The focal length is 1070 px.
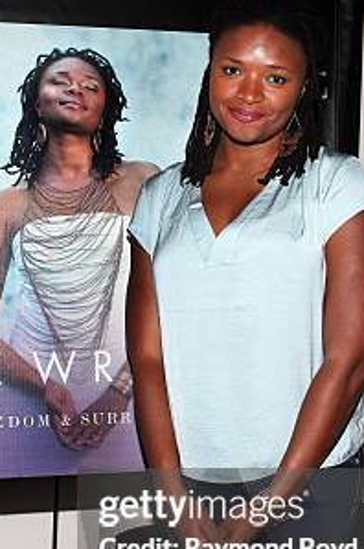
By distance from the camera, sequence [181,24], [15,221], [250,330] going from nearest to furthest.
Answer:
[250,330] → [15,221] → [181,24]

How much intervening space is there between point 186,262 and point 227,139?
0.24 m

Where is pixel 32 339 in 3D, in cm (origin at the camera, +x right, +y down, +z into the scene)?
(-33, 14, 231)

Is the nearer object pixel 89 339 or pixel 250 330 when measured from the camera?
pixel 250 330

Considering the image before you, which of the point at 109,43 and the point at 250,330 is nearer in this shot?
the point at 250,330

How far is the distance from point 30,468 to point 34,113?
0.78m

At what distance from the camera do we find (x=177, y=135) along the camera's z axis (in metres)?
2.41

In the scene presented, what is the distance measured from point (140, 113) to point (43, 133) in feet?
0.72

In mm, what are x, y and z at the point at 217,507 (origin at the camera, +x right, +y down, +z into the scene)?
(62, 402, 1830)

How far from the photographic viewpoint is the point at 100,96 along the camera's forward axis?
2.36 meters

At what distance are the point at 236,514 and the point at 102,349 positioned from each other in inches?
25.6

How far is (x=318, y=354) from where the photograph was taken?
181cm

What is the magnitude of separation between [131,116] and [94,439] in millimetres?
718

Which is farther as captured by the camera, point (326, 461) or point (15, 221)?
point (15, 221)

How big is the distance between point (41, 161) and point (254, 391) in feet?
2.66

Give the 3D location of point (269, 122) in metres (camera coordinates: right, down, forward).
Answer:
(0.15, -0.26, 1.85)

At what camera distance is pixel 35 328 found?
231 cm

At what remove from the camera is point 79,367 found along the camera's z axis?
235 centimetres

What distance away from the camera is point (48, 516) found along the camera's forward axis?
2980 mm

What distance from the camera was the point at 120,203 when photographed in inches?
92.1

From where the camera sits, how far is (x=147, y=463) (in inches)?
74.8

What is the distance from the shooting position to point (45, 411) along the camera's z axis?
2.35m

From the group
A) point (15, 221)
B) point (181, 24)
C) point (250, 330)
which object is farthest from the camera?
point (181, 24)
